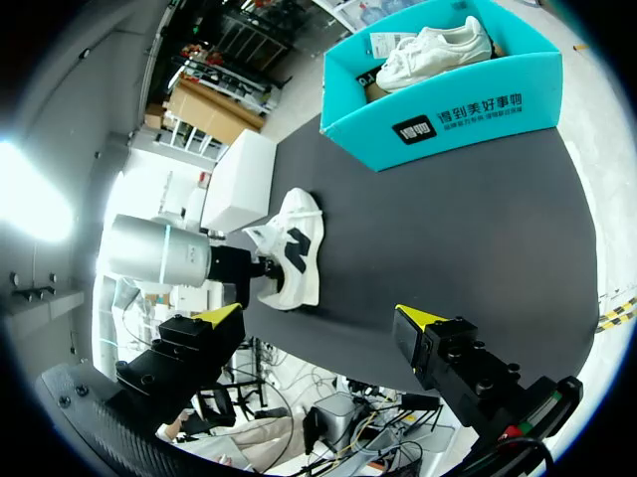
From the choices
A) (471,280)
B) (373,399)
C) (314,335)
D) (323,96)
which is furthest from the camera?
(373,399)

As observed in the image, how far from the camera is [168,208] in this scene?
3746mm

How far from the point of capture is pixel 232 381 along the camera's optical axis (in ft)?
5.240

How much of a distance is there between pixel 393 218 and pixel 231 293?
32.3 centimetres

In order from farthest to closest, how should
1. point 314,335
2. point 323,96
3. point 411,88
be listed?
point 314,335, point 323,96, point 411,88

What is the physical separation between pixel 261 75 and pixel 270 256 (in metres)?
3.931

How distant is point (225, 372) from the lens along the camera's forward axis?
1.666 metres

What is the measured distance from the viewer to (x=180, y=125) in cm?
336.9

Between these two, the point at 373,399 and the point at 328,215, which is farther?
the point at 373,399

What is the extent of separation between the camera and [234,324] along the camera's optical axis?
96 mm

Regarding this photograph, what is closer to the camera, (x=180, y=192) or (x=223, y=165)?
(x=223, y=165)

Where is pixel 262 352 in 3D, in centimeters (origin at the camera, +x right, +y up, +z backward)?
(-58.7, -119.8, -184.5)

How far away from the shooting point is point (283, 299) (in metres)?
0.413

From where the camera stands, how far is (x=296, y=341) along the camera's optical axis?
1.551 feet

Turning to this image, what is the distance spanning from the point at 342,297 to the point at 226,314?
336 millimetres

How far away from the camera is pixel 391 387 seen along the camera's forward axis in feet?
0.921

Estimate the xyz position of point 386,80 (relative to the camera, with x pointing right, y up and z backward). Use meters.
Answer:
(0.142, 0.327, -0.345)

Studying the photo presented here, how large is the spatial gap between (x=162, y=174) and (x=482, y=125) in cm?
527.6

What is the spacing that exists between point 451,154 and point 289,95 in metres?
3.186

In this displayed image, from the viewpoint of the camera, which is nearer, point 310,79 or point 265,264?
point 265,264

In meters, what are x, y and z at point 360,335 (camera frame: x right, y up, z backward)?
(0.075, -0.187, -0.354)

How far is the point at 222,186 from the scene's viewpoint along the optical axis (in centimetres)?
69.3

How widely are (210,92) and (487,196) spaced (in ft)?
11.912
